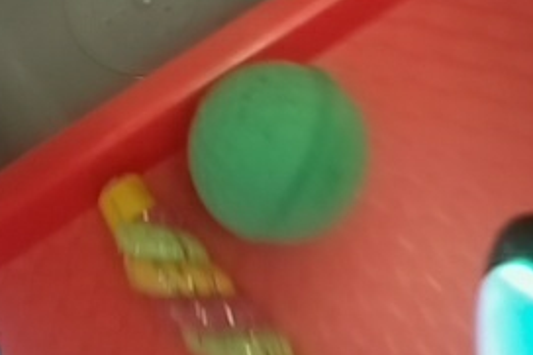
Can you estimate how wide the green ball actually is?
3.9 centimeters.
Range to the green ball?
13.5 centimeters.
